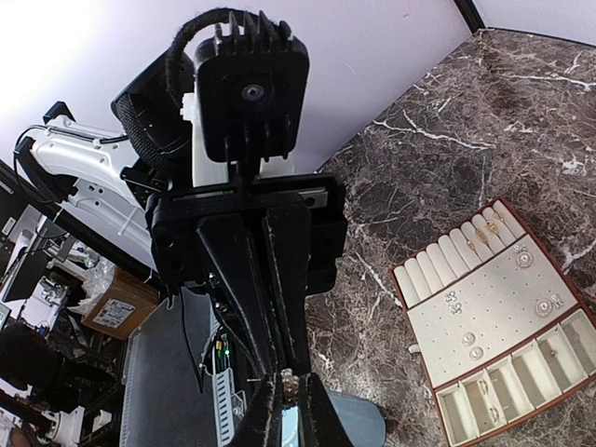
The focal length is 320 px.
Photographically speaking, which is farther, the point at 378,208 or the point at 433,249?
the point at 378,208

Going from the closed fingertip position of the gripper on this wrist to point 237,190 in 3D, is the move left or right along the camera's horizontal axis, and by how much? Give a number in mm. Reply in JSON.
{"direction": "left", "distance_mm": 25}

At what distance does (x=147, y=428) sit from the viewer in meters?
0.512

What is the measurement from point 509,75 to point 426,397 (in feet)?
1.606

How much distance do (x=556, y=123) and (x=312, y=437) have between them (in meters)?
0.451

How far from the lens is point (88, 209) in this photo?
0.393m

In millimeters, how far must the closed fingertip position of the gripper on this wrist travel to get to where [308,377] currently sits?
11

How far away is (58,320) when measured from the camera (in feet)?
9.004

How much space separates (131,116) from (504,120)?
45.4 cm

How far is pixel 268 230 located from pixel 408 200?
34.3cm

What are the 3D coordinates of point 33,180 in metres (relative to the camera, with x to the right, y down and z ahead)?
(-0.332, -0.057, 0.319)

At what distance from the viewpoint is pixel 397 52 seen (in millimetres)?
586

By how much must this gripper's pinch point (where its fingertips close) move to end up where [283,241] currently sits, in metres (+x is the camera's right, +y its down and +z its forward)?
(-0.003, -0.045, 0.034)

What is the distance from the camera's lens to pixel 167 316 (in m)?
0.734

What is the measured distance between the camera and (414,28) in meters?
0.563

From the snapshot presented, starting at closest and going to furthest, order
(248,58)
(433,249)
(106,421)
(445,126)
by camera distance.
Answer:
(248,58) < (433,249) < (445,126) < (106,421)

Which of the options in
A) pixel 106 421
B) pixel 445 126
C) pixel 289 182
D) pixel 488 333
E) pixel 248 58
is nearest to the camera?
pixel 248 58

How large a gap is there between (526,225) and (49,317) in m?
3.961

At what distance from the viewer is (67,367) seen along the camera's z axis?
6.559ft

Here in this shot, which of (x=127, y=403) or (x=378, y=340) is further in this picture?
(x=127, y=403)

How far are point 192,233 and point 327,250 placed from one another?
0.248 feet

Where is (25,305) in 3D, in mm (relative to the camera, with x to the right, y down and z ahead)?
(-2782, 860, 2496)

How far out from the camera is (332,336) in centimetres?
38.0

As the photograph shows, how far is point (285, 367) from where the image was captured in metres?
0.103

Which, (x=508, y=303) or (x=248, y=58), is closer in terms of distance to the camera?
(x=248, y=58)

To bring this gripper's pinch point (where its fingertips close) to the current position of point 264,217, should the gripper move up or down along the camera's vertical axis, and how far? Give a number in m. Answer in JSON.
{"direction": "up", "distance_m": 0.055}

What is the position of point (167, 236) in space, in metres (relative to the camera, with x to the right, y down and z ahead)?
(-0.054, 0.005, 0.135)
